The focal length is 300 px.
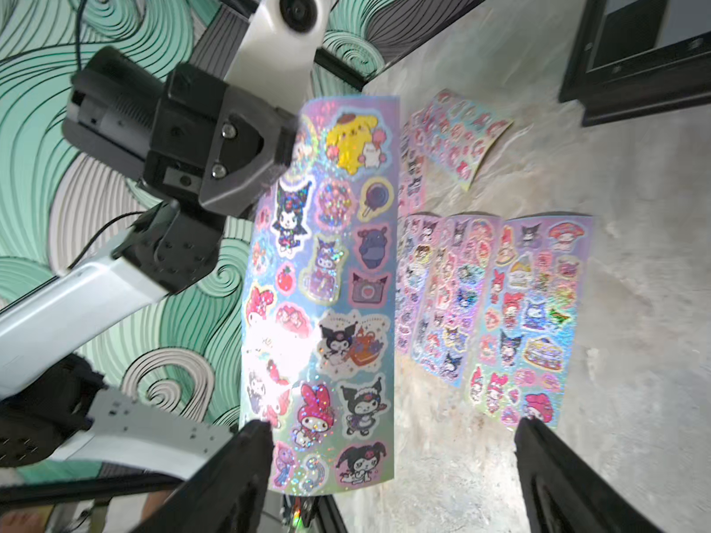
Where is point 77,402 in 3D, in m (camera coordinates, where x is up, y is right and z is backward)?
(-0.148, -0.321, -0.389)

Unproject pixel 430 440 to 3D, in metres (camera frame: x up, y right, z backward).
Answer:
(-0.171, 0.081, -0.310)

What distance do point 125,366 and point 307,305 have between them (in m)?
0.777

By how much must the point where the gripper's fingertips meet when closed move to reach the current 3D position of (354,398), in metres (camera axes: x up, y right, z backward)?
(-0.008, -0.011, -0.048)

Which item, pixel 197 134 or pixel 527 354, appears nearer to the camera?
pixel 197 134

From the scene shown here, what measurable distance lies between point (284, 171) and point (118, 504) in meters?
0.888

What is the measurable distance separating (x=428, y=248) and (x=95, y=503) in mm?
845

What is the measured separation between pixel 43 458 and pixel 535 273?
524 mm

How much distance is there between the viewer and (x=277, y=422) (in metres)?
0.150

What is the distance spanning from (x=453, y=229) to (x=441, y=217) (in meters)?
0.030

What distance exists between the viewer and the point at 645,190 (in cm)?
18.3

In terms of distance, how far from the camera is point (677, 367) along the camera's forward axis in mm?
155

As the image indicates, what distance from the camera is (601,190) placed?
208 millimetres

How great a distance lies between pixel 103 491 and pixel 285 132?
2.872 feet

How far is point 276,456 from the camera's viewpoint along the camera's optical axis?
5.91 inches

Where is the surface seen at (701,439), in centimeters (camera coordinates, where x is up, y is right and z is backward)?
(-8.8, 18.7, -14.2)

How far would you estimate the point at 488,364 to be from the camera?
26.5 centimetres

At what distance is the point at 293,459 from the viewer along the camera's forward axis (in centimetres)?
14.8

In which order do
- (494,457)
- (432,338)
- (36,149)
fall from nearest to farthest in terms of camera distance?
1. (494,457)
2. (432,338)
3. (36,149)

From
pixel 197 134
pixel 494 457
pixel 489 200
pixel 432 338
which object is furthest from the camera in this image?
pixel 432 338

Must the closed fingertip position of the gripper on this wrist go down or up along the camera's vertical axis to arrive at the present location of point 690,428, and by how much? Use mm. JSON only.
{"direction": "down", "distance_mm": 34}

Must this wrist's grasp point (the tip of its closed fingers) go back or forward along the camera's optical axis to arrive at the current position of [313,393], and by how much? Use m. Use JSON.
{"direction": "forward", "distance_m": 0.049}

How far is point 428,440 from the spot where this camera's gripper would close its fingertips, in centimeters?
25.9

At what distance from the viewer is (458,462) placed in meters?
0.276

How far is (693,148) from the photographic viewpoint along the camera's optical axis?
16.5 centimetres

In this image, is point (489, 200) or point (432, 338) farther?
point (432, 338)

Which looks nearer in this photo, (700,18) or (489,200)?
(700,18)
